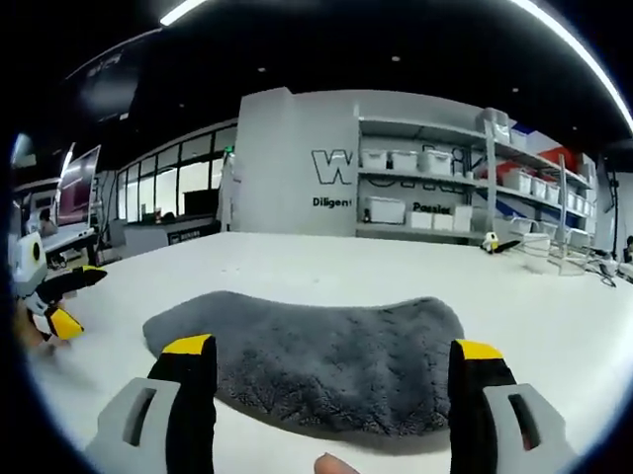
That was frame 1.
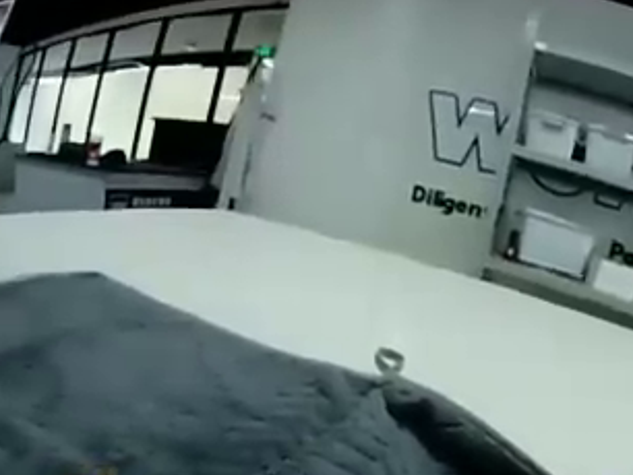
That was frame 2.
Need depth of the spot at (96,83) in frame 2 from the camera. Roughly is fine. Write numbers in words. four thousand nine hundred sixty millimetres
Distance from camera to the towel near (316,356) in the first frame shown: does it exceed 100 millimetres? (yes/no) yes
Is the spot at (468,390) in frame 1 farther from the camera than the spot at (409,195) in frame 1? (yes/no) no
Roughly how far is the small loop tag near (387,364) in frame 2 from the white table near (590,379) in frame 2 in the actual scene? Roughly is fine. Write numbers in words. two hundred eighty-nine millimetres
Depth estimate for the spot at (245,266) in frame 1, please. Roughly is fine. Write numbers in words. five hundred two millimetres
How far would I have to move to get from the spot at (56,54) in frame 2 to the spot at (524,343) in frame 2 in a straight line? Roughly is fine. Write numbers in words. seven thousand eighty millimetres
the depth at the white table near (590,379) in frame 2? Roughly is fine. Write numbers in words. four hundred twenty-nine millimetres
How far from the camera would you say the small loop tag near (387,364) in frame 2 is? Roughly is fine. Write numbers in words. three hundred forty-one millimetres
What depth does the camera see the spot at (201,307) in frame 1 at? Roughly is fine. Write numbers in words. two hundred forty millimetres
